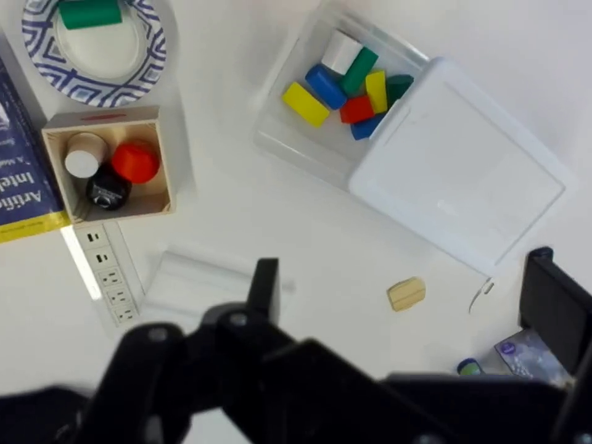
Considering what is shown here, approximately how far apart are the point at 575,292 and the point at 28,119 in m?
0.631

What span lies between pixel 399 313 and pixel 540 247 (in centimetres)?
30.2

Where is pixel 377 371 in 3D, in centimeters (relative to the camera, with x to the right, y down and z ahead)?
(17.7, 32.6, 97.8)

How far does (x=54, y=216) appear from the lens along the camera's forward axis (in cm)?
62.5

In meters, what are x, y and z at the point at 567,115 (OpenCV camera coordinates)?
(0.448, -0.177, 0.731)

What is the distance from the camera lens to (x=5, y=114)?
550mm

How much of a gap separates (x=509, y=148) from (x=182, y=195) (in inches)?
18.87

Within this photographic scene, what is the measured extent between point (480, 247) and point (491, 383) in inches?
26.98

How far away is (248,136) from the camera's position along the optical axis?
646 mm

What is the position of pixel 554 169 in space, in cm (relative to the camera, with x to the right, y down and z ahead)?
(39.6, -8.1, 67.8)

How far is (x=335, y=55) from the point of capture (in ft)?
1.884

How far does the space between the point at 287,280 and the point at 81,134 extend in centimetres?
39.3

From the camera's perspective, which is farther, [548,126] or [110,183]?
[548,126]

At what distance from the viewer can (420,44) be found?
0.621 metres

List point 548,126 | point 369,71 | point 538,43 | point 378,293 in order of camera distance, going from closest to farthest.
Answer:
point 369,71, point 538,43, point 548,126, point 378,293

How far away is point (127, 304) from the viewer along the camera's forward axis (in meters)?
0.756

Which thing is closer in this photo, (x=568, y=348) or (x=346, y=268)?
(x=568, y=348)

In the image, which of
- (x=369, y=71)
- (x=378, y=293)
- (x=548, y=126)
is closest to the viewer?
(x=369, y=71)

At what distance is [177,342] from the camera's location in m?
0.108

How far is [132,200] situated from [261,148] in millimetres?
197

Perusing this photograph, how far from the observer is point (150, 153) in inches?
23.94

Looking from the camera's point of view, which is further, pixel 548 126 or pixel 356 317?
pixel 356 317

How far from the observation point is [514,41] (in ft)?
2.121
